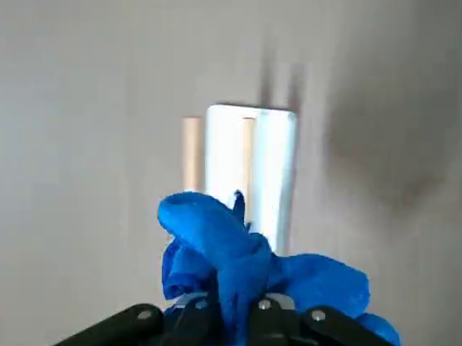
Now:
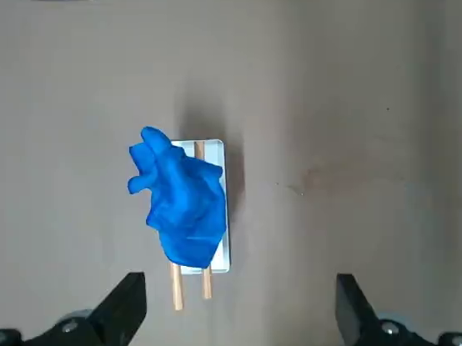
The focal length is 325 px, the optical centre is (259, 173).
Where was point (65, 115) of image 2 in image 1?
[105, 52]
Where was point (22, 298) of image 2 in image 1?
[61, 258]
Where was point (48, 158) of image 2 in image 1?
[86, 107]
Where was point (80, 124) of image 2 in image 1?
[122, 67]
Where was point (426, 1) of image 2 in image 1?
out of view
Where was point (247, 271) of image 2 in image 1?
hidden
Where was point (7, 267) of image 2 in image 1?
[48, 222]
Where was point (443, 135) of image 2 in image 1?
out of view
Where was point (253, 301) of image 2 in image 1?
hidden
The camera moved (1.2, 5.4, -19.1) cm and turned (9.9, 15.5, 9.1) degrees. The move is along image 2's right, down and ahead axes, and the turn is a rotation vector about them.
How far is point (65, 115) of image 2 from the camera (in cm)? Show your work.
Match in image 1: (105, 52)
Lens distortion: small
Corrected for the turn = (105, 52) rotated by (-9.9, -15.5, -9.1) degrees = (-27, 132)
Parallax in x = -27 − 65 = -92 px
Pixels from centre = -27 − 259 = -286 px
Depth = (focal length × move right − pixels from centre × move ahead) / parallax = (325 × 1.2 − (-286) × (-19.1)) / (-92) = (390 − 5462.6) / (-92) = -5072.6 / (-92) = 55.1 cm
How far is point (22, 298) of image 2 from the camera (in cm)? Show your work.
Match in image 1: (61, 258)
Lens distortion: small
Corrected for the turn = (61, 258) rotated by (-9.9, -15.5, -9.1) degrees = (-85, 404)
Parallax in x = -85 − 22 = -107 px
Pixels from centre = -85 − 259 = -344 px
Depth = (focal length × move right − pixels from centre × move ahead) / parallax = (325 × 1.2 − (-344) × (-19.1)) / (-107) = (390 − 6570.4) / (-107) = -6180.4 / (-107) = 57.8 cm
